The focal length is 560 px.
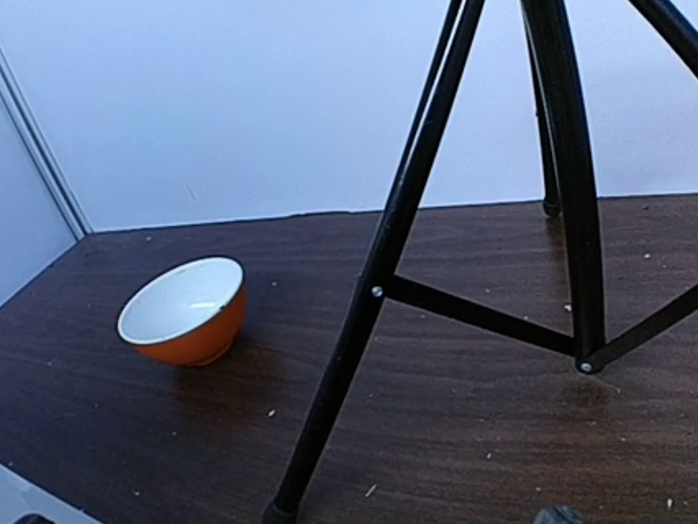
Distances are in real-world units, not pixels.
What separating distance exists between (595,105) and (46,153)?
0.83 meters

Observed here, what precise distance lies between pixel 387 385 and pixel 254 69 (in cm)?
38.6

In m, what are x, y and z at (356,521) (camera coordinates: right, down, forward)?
(0.007, 0.144, 0.287)

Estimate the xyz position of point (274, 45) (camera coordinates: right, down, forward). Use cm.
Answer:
(-7.6, -23.0, 55.5)

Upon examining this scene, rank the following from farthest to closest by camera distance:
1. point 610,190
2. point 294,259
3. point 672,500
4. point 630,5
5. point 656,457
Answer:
point 294,259 → point 610,190 → point 630,5 → point 656,457 → point 672,500

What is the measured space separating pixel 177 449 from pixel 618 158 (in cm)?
44.5

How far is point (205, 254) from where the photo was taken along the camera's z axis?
2.130 feet

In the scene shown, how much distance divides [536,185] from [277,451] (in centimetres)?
34.3

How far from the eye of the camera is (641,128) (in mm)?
440

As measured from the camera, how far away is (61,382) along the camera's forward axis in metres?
0.50

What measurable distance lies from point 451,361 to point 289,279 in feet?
0.70

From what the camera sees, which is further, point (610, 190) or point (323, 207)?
point (323, 207)

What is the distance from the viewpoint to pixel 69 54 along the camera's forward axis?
69.0 centimetres

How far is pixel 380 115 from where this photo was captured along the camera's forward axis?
552 mm

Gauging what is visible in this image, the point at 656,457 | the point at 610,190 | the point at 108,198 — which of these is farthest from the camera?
the point at 108,198

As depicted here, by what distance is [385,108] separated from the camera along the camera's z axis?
54.6 cm

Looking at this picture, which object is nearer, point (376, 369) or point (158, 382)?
point (376, 369)

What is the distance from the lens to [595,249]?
10.49 inches

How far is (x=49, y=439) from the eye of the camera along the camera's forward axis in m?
0.42

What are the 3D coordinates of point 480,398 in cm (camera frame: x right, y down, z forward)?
(8.4, 8.5, 33.7)

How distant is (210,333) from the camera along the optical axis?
419mm

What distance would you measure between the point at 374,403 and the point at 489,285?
13.9 centimetres

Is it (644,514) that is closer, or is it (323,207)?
(644,514)
